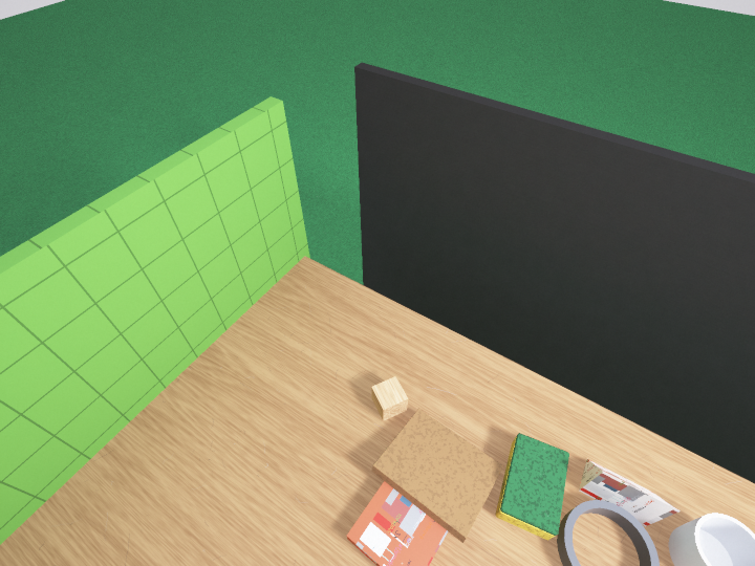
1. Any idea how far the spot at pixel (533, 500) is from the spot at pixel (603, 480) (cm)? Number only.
7.6
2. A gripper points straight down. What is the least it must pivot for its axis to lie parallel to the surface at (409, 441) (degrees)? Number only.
77
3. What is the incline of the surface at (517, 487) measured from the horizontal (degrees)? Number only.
0
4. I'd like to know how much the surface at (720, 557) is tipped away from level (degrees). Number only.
0
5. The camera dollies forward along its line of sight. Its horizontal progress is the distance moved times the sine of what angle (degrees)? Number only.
40
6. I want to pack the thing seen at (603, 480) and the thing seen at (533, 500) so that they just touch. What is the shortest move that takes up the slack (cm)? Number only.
2.3
